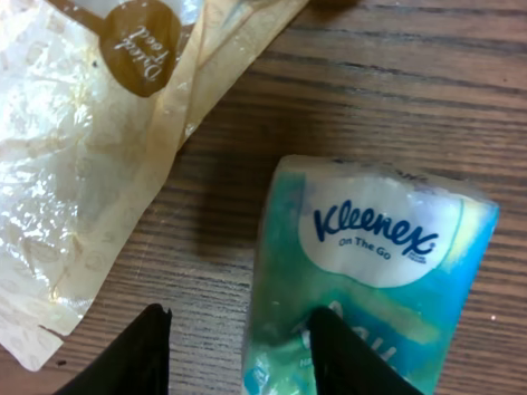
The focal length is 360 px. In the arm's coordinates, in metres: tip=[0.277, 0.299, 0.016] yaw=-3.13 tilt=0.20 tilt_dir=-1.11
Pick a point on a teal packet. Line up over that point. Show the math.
Teal packet: at (376, 232)
Where the gripper would land: (249, 325)
Gap right in the image ≈ 0.029 m
Gap up in the image ≈ 0.029 m
Image right, in the arm's axes = (cos(yaw), sin(yaw)) = (cos(-3.13), sin(-3.13)) = (-1.000, -0.012)
Image up, in the arm's axes = (-sin(yaw), cos(yaw)) = (0.012, -1.000)
Move = gap right × image right + gap up × image up = 0.029 × (-1.000, -0.012) + 0.029 × (0.012, -1.000) = (-0.029, -0.029) m
Target = tip + move = (0.277, 0.299) + (-0.029, -0.029) = (0.248, 0.270) m
Length of the move = √((-0.029)² + (-0.029)²) = 0.041 m
Lined up before the move (within 0.02 m)? 0.041 ≥ 0.02, so no
